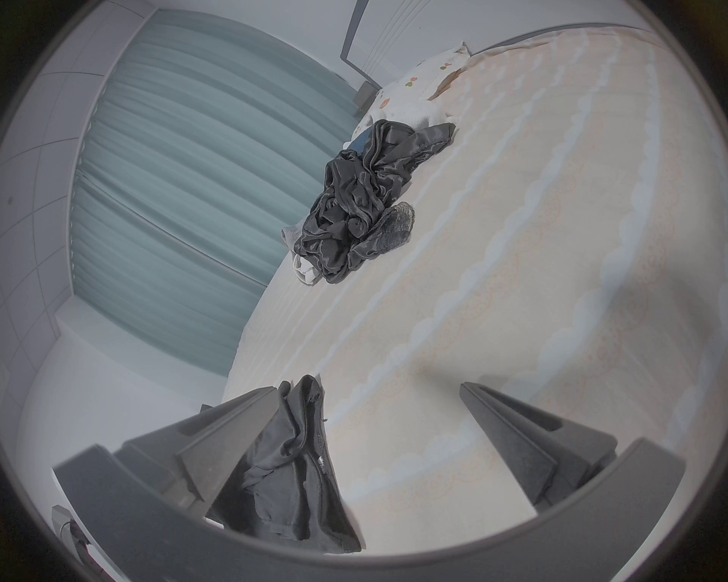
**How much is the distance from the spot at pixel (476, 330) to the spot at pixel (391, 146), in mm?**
The distance is about 306 mm.

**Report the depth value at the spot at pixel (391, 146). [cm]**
The depth is 27.3 cm.

